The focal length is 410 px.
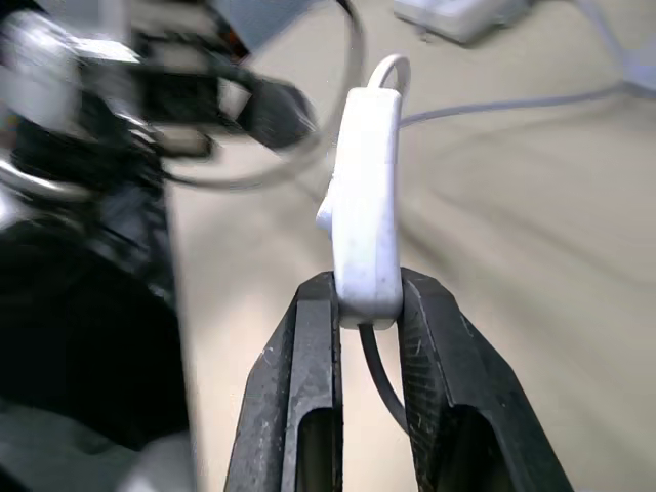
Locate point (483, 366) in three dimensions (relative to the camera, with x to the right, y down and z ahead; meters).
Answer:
(0.026, 0.019, 0.064)

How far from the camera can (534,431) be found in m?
0.06

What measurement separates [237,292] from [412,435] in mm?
266

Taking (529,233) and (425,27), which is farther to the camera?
(425,27)

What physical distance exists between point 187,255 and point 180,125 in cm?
22.4

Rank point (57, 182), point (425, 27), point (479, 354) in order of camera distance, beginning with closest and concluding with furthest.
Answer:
point (479, 354), point (57, 182), point (425, 27)

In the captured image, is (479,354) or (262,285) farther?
(262,285)

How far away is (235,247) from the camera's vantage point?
364 millimetres

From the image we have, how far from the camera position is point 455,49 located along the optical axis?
37.9cm

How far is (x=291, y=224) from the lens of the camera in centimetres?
34.0

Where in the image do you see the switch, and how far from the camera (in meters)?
[367, 204], 0.092 meters

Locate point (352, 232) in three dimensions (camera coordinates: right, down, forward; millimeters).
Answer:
(7, -3, 90)

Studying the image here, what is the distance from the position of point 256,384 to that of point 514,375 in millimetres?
41

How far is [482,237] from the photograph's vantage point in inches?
9.55

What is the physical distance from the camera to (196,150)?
0.24 metres

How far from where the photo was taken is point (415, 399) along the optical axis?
0.235 feet

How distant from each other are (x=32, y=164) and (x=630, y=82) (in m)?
0.40

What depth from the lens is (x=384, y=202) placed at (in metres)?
0.09
